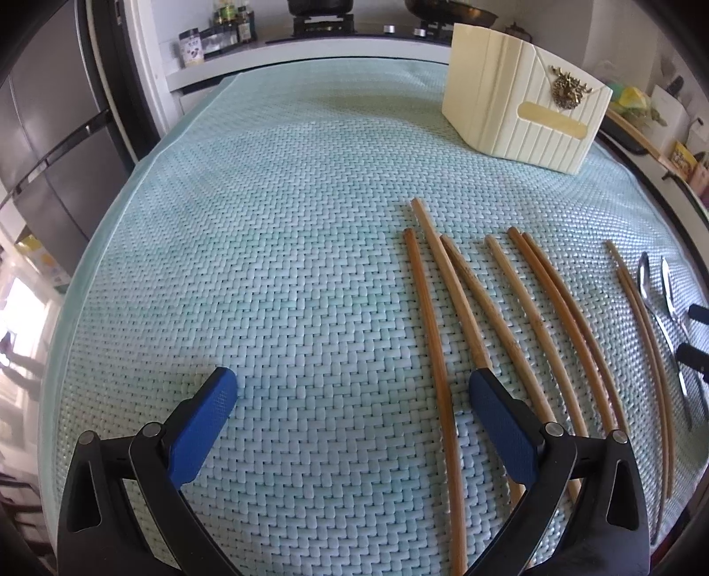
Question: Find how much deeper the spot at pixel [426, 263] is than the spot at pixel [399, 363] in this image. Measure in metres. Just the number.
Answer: 0.027

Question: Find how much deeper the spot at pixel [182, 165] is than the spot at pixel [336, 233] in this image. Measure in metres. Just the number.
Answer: 0.053

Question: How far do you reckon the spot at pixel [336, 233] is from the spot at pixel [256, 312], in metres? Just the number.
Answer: 0.062

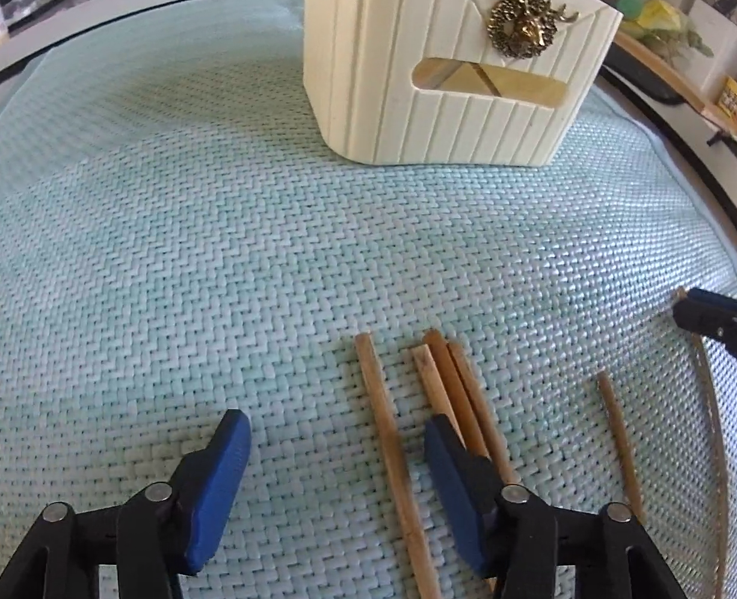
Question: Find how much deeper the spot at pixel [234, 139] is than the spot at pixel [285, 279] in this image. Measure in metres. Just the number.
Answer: 0.044

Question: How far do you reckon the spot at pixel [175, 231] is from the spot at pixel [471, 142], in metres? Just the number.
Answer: 0.160

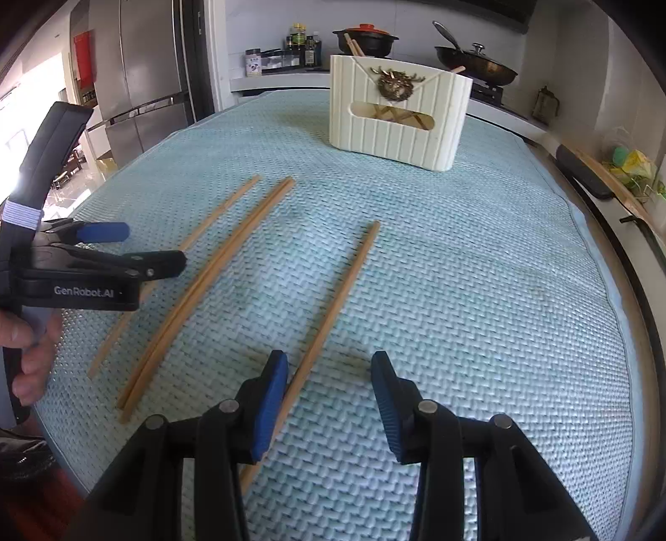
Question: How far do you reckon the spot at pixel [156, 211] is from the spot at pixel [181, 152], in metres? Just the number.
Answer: 0.179

